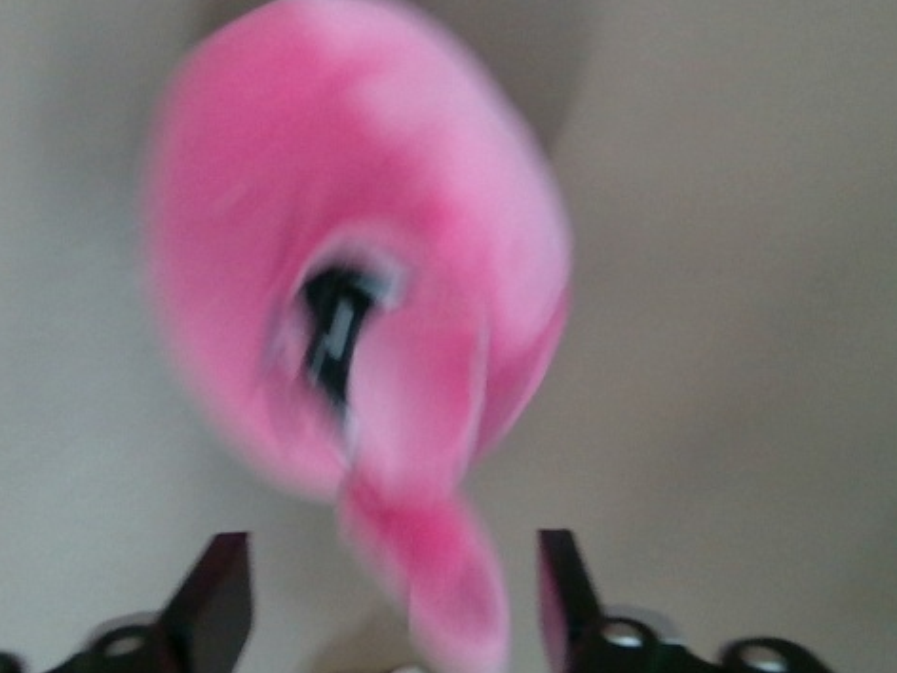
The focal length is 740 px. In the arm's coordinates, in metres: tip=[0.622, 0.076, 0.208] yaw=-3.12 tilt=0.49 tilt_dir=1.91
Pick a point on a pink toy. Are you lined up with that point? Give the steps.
Pink toy: at (358, 227)
Spot straight below the gripper: (352, 284)
Error right in the image: about 0.004 m
Error up in the image: about 0.016 m
Image right, in the arm's axes = (cos(yaw), sin(yaw)) = (cos(-3.12), sin(-3.12)) = (-1.000, -0.022)
Image up, in the arm's axes = (-sin(yaw), cos(yaw)) = (0.022, -1.000)
Move = error right * image right + error up * image up = 0.004 * (-1.000, -0.022) + 0.016 * (0.022, -1.000) = (-0.004, -0.016) m
Target = tip + move = (0.622, 0.076) + (-0.004, -0.016) = (0.618, 0.060) m
Distance to move = sqrt((-0.004)^2 + (-0.016)^2) = 0.016 m
Lined up (within 0.02 m)? 0.016 < 0.02, so yes
